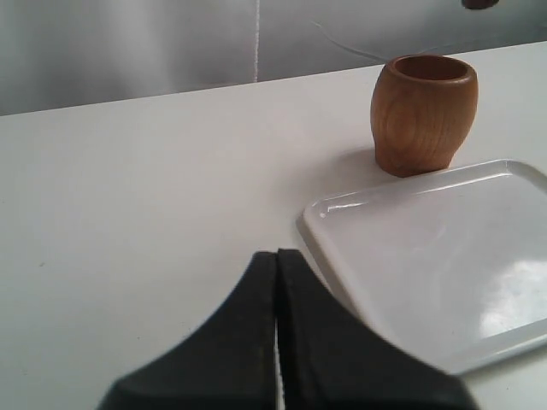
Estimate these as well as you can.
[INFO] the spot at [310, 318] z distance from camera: 3 in.
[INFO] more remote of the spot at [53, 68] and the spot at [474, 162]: The spot at [53, 68].
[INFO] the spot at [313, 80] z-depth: 25 in.
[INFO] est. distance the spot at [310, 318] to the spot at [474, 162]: 16 in.
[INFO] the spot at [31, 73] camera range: 26 in.
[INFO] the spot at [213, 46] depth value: 26 in.
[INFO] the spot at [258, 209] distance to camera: 16 in.
